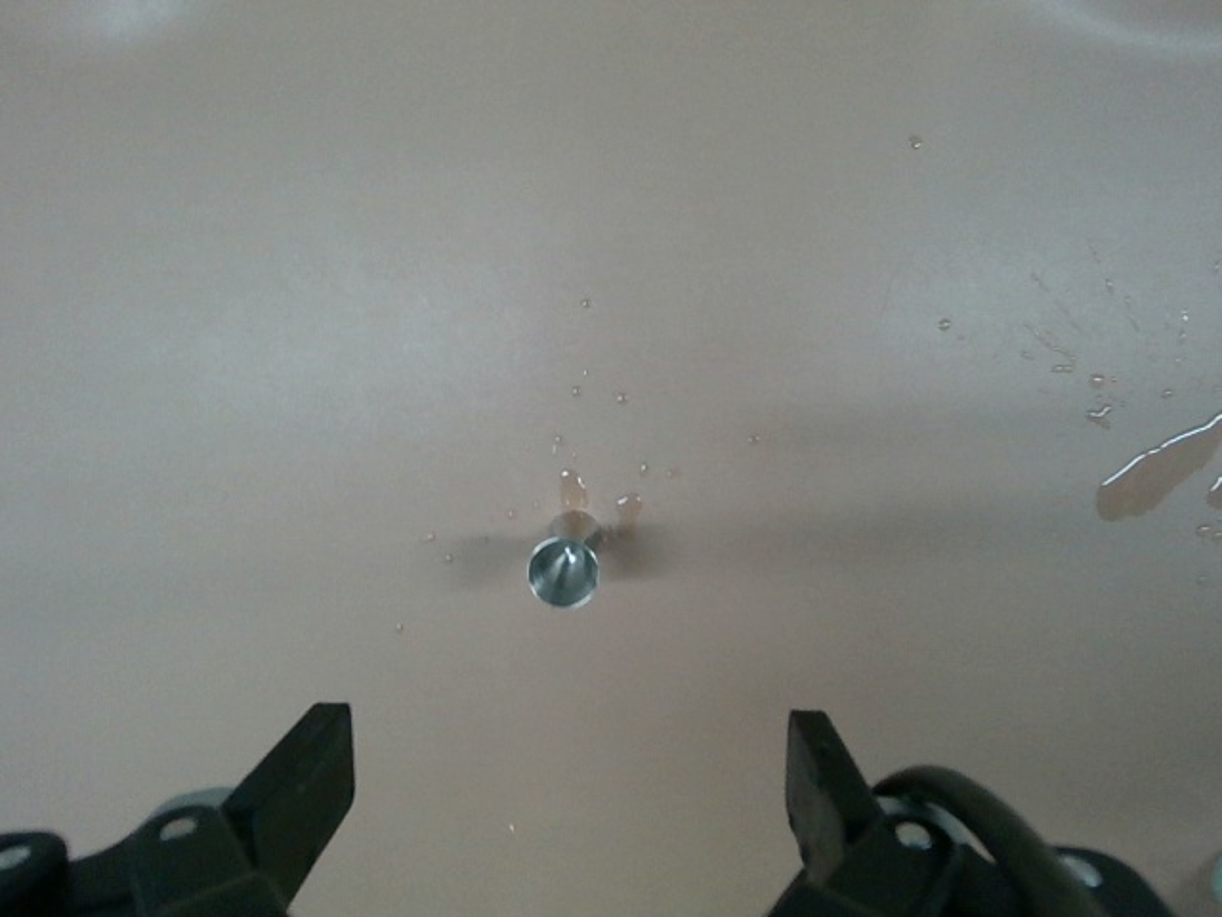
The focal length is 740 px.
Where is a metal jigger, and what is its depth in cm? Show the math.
Location: (562, 572)
Endpoints: (541, 545), (598, 573)
Span in pixels = √((598 - 541)² + (573 - 545)²) = 64 px
Physical span ≈ 4.3 cm
Distance = focal length × physical span / span in pixels = 740 × 4.3 / 64 = 49.7 cm
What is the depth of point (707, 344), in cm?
59.1
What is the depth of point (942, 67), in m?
0.566
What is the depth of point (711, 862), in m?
0.642
